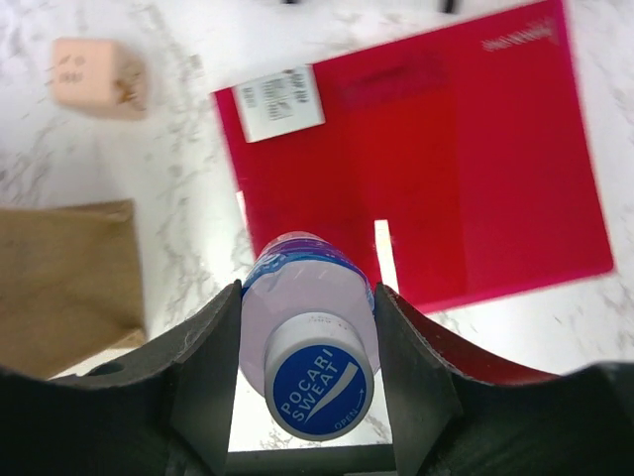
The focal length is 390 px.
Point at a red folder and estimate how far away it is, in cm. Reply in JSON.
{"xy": [450, 139], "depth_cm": 34.5}
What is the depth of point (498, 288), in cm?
34.9
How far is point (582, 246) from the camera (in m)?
0.341
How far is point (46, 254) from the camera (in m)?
0.294
